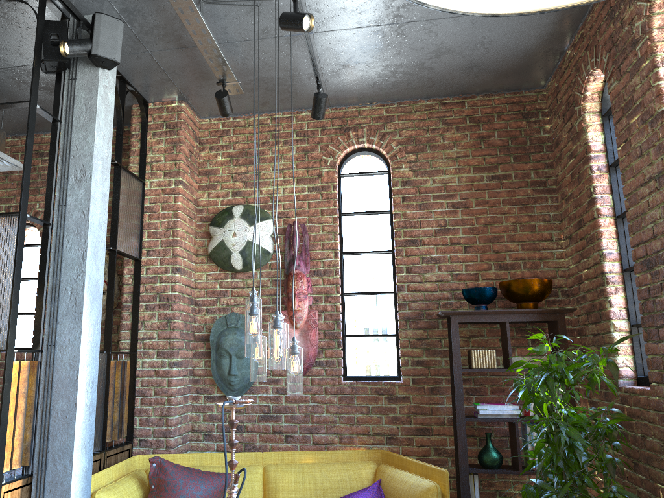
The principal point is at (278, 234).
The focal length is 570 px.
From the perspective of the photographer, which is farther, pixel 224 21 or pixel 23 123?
pixel 23 123

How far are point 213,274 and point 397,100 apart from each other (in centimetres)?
196

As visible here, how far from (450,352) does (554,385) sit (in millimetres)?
1241

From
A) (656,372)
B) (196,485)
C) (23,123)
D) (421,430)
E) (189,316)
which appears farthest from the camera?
(23,123)

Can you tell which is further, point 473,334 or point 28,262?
point 28,262

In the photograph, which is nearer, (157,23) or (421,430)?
(157,23)

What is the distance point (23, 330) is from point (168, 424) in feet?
5.59

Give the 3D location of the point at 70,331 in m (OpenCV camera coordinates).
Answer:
(-1.05, 0.50, 2.91)

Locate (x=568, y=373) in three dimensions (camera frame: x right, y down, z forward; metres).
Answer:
(1.32, 0.63, 2.60)

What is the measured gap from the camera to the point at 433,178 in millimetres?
4244

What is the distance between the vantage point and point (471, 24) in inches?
135

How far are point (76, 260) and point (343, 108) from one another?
8.05 ft

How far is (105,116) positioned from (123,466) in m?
2.12

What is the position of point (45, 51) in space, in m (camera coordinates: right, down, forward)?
(-1.27, -0.99, 3.10)

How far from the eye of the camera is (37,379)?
2.87m

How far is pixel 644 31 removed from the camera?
261 centimetres

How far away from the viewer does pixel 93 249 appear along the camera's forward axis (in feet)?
10.0

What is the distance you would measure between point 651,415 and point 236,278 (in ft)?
8.93

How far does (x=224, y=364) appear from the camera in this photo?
4.16 metres

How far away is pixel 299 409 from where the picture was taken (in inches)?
161

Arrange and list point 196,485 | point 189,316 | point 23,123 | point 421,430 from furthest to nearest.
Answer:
point 23,123 > point 189,316 > point 421,430 > point 196,485

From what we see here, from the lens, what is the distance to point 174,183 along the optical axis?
4243mm

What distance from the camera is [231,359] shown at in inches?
163
